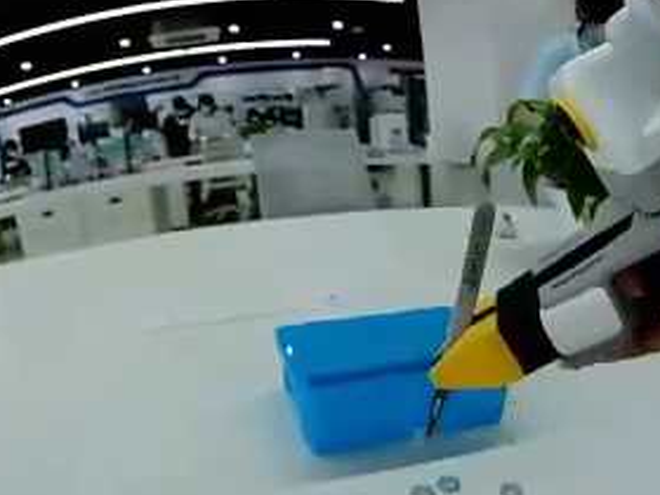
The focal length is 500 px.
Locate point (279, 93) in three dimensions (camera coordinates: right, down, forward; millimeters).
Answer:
(-508, -1807, 5582)

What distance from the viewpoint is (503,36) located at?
287.1 cm

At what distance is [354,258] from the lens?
0.821 m

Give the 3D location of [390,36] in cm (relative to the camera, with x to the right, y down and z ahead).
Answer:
(83.6, -263.6, 578.6)

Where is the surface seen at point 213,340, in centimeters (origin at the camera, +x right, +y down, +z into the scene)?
(-12.5, 9.9, 51.6)

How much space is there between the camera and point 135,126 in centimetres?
527.0

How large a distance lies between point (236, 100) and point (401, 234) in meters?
4.948

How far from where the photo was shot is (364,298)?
0.635 meters

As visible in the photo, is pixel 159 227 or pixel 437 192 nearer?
pixel 159 227

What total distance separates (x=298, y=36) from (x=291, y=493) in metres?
5.945

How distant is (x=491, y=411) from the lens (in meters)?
0.352

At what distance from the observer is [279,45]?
5571 mm

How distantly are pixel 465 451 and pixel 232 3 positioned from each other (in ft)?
18.642

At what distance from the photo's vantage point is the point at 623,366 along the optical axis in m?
0.445

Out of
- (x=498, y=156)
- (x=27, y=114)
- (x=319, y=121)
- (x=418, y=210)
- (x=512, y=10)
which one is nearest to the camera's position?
(x=498, y=156)

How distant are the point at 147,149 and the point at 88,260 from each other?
15.332 feet

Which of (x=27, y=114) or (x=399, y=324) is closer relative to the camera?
(x=399, y=324)

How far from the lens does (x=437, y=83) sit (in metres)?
3.682

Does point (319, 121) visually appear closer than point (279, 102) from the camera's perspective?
Yes

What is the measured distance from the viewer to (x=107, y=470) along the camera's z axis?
0.990ft

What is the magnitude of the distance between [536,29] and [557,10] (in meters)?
0.268

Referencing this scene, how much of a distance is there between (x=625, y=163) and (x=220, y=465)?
30.3 cm

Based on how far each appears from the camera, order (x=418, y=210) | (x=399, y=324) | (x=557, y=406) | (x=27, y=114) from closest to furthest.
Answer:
(x=557, y=406) → (x=399, y=324) → (x=418, y=210) → (x=27, y=114)
